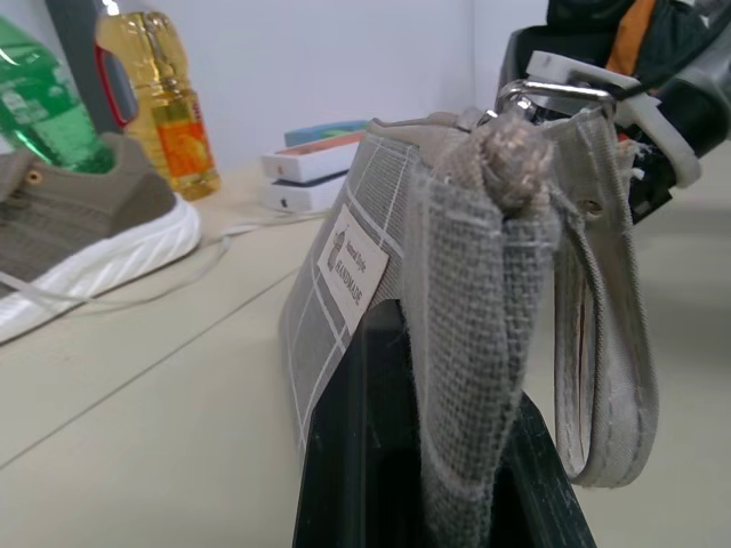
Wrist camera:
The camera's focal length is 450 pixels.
Operator: Need depth of point (613,448) from the camera. I need it in mm. Just the number.
Robot: 92
Operator: For the log: distance between point (613,448) and point (232,255)? I need it in mm. Just the number.
Robot: 334
Operator: Distance from camera to point (209,228): does it exceed 900mm?
Robot: No
Operator: Quick one: depth of point (287,474)? I need it in mm. Just the number.
Robot: 161
Operator: Depth order question: does point (232,255) come after point (351,353) going away from the camera?
Robot: Yes
